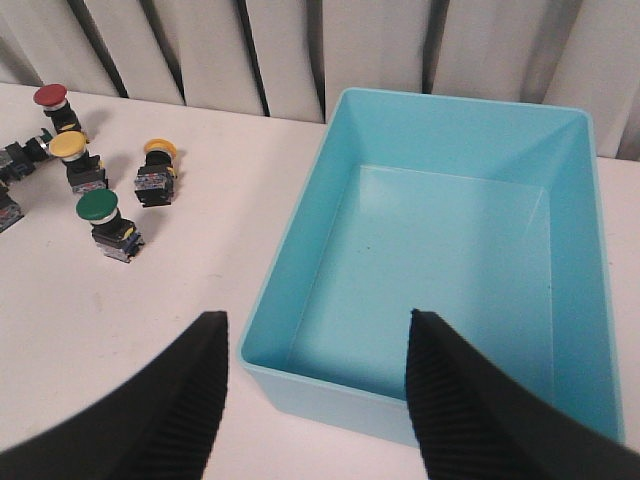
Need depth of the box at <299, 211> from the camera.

414 millimetres

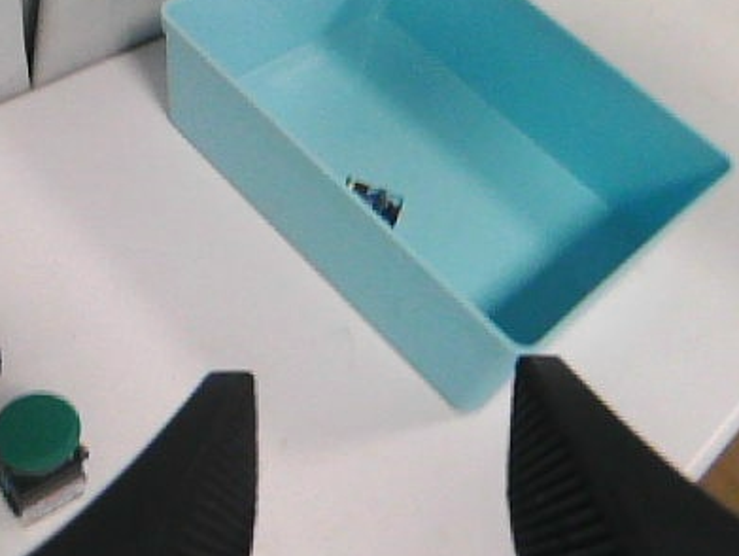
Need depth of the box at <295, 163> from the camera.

552 millimetres

